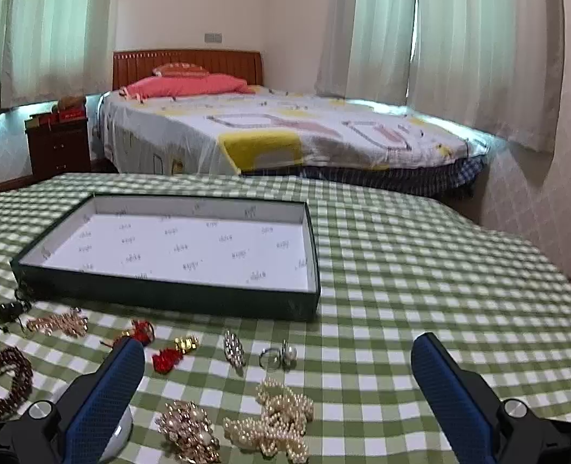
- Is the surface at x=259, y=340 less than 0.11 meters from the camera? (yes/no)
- No.
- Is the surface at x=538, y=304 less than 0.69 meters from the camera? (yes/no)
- Yes.
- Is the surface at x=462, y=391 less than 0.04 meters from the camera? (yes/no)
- No.
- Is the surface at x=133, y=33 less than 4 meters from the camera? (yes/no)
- Yes.
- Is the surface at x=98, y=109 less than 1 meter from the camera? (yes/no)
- No.
